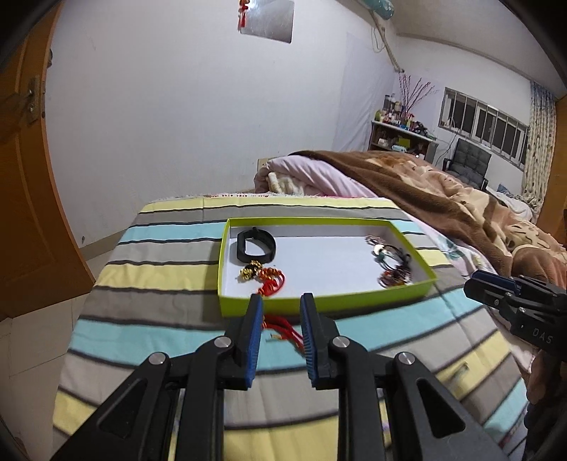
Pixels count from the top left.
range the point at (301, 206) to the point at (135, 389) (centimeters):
41.3
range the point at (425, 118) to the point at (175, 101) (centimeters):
255.7
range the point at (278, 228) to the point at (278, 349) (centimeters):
18.7
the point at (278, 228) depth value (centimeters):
33.2
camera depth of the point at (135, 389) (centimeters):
4.8
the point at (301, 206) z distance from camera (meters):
0.431
